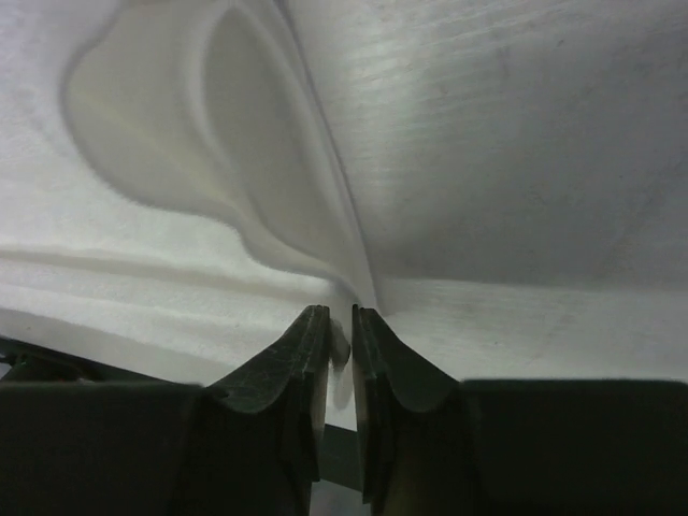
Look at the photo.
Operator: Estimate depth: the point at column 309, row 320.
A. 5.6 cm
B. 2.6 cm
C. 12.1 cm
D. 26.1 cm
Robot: C. 12.1 cm
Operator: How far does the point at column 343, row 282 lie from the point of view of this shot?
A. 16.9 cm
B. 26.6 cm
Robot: A. 16.9 cm
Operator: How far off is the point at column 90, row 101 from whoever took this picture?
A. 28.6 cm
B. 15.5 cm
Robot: B. 15.5 cm
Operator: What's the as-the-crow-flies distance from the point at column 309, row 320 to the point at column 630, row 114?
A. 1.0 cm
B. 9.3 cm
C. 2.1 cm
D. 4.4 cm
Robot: B. 9.3 cm
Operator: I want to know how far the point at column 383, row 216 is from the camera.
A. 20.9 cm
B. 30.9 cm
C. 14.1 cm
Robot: C. 14.1 cm
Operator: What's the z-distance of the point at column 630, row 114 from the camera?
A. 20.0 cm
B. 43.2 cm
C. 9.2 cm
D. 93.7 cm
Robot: C. 9.2 cm
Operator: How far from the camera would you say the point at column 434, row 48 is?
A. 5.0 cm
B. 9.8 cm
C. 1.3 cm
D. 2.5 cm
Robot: B. 9.8 cm
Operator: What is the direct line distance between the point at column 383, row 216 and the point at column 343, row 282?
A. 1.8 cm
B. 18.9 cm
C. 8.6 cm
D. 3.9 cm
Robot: D. 3.9 cm
